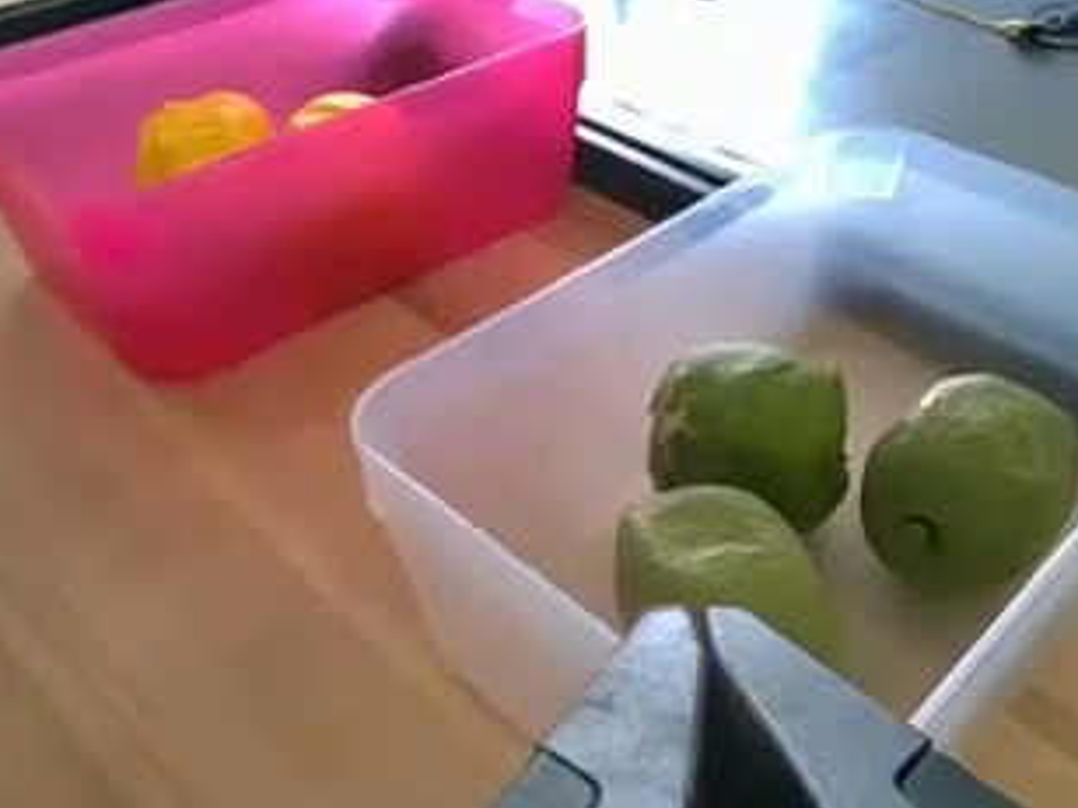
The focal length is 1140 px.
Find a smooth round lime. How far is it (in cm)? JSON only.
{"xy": [712, 550], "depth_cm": 22.9}
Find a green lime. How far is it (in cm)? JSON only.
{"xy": [750, 404], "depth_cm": 26.4}
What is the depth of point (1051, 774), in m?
0.236
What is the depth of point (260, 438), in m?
0.322
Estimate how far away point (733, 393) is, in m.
0.266
